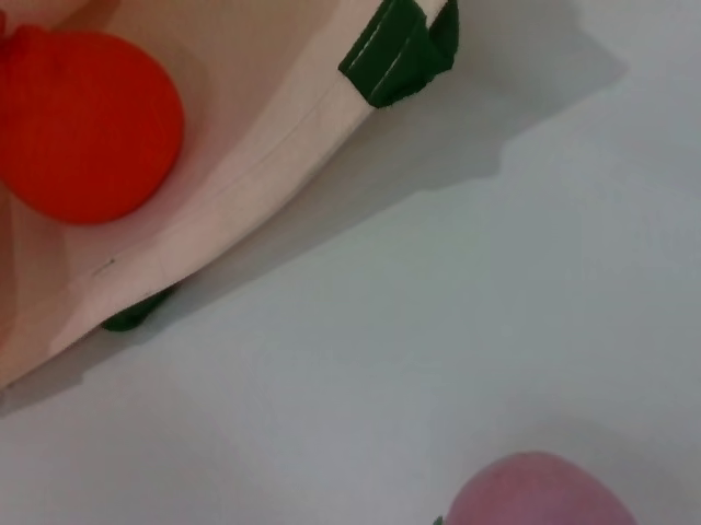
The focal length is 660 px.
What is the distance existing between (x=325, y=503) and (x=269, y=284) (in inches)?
3.77

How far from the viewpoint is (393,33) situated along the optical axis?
0.738ft

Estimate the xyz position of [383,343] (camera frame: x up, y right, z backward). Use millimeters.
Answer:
(-33, 11, -269)

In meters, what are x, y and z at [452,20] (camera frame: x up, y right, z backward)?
(0.085, 0.033, -0.231)

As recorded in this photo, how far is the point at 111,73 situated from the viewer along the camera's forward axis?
26.5 centimetres

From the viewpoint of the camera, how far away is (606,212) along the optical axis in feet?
0.892

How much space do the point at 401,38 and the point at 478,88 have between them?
9.8cm

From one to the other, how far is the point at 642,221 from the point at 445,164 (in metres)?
0.085

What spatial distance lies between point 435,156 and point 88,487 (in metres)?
0.203

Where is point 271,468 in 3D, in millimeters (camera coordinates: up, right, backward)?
(-80, -34, -258)

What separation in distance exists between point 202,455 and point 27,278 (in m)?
0.118

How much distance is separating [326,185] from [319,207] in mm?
12

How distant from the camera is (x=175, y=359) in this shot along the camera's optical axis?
0.945 feet

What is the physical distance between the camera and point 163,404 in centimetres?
28.0

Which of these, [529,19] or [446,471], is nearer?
[446,471]

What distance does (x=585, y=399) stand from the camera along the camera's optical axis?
243 mm

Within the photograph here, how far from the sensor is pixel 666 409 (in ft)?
0.773

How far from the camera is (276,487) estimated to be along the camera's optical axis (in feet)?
0.836

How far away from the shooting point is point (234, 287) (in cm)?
29.7
